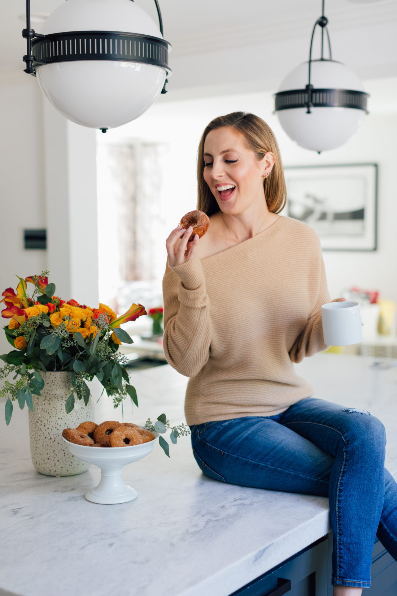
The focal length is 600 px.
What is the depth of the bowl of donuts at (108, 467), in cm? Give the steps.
Endpoints: (62, 435), (158, 435)
Real span ≈ 19.7 cm
Apparent span = 158 - 62 = 96 px
Depth = focal length * real span / apparent span = 600 * 19.7 / 96 = 123.1 cm
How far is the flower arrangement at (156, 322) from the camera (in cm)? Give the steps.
Endpoints: (155, 307), (155, 335)
Real span ≈ 25.1 cm
Apparent span = 335 - 307 = 28 px
Depth = focal length * real span / apparent span = 600 * 25.1 / 28 = 537.9 cm
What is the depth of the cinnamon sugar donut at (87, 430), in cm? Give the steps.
Endpoints: (76, 427), (93, 438)
Real span ≈ 4.3 cm
Apparent span = sqrt((93 - 76)^2 + (438 - 427)^2) = 20 px
Depth = focal length * real span / apparent span = 600 * 4.3 / 20 = 129.0 cm
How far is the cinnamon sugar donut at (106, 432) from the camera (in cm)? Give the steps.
Endpoints: (114, 420), (101, 446)
Real span ≈ 6.1 cm
Apparent span = sqrt((114 - 101)^2 + (446 - 420)^2) = 29 px
Depth = focal length * real span / apparent span = 600 * 6.1 / 29 = 126.2 cm
